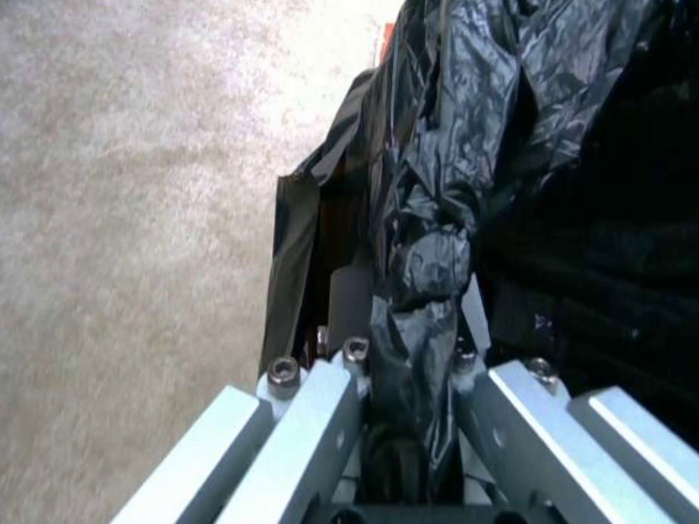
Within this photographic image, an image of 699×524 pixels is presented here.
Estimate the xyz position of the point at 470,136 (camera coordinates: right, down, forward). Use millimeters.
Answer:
(32, -25, 99)

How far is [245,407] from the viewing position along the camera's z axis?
0.084 metres

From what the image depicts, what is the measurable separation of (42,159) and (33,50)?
6.12 inches

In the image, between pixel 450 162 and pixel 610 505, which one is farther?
pixel 450 162

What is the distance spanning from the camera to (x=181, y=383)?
38.2 cm

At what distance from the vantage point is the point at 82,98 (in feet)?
1.619

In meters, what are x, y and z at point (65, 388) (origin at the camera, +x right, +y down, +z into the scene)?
(-0.269, 0.090, 0.349)

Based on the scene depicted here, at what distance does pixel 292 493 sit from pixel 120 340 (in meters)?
0.389

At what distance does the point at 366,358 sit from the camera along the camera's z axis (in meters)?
0.103

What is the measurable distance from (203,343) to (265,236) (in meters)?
0.133

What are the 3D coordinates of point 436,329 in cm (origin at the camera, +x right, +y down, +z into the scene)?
(2.2, 1.3, 9.5)

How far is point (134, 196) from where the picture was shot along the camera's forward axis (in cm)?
45.6

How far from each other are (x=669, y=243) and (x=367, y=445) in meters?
0.166

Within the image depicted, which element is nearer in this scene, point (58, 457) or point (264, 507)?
point (264, 507)

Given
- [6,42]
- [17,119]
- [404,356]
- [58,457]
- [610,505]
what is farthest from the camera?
[6,42]

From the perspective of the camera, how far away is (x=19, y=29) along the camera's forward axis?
1.673 ft

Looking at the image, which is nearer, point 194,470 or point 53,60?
point 194,470

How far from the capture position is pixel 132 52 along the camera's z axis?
0.558 metres

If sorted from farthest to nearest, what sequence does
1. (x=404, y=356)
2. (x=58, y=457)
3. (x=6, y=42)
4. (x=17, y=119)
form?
(x=6, y=42) > (x=17, y=119) > (x=58, y=457) > (x=404, y=356)

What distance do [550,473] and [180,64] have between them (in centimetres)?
64.5

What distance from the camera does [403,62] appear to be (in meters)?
0.118

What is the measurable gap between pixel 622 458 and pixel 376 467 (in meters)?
0.053

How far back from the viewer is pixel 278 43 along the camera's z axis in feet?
2.210
